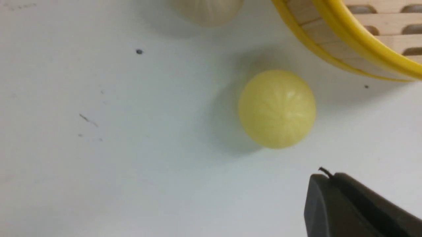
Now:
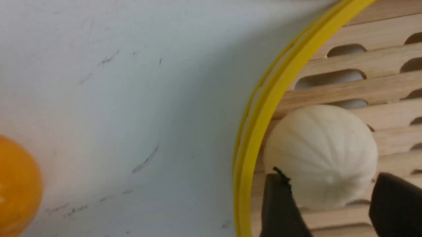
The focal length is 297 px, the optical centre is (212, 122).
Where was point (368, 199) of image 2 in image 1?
on the gripper
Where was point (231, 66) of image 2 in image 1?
out of view
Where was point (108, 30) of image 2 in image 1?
out of view
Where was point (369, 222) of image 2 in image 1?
on the gripper
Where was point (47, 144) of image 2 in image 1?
out of view
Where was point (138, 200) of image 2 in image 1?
out of view
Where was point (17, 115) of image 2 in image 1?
out of view
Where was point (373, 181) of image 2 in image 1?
on the gripper
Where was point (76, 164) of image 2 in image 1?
out of view
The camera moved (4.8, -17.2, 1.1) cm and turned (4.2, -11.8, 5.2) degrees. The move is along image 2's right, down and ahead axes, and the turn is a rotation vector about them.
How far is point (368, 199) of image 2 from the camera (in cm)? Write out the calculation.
In image 1: it moves with the camera, so can't triangulate
Estimated depth ≈ 11.3 cm
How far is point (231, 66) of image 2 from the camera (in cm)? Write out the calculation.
In image 1: out of view, so can't triangulate
Estimated depth ≈ 18.6 cm
